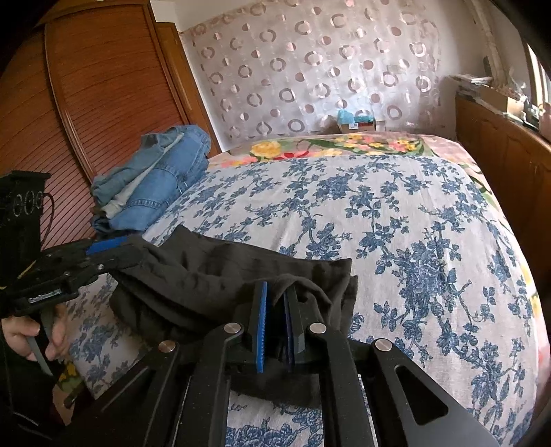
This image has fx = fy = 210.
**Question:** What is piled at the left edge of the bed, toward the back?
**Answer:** Folded denim clothes

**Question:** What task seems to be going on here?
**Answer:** Someone seems to be folding clothes on a bed using a hand-held gripper.

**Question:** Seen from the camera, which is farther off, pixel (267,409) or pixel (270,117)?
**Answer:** It's pixel (270,117).

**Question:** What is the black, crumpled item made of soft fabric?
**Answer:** A piece of black clothing

